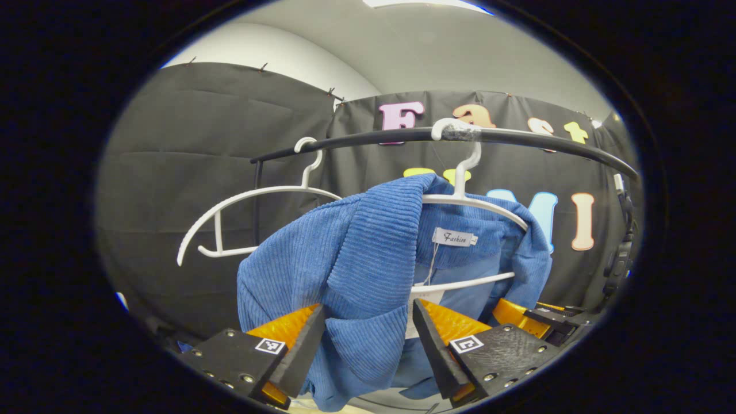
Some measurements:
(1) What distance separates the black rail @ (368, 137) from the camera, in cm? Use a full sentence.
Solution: Along the camera's viewing axis, the black rail @ (368, 137) is 23.4 centimetres out.
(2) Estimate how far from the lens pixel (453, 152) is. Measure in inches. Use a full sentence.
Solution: The camera is separated from pixel (453, 152) by 34.9 inches.
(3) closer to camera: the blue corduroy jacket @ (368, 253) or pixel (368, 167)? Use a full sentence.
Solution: Between the blue corduroy jacket @ (368, 253) and pixel (368, 167), the one closer to the camera is the blue corduroy jacket @ (368, 253).
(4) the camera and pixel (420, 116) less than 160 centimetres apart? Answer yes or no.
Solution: Yes.
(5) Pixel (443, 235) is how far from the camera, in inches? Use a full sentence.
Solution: In this image, the depth of pixel (443, 235) is roughly 7.3 inches.
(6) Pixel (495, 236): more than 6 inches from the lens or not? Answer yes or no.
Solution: Yes.
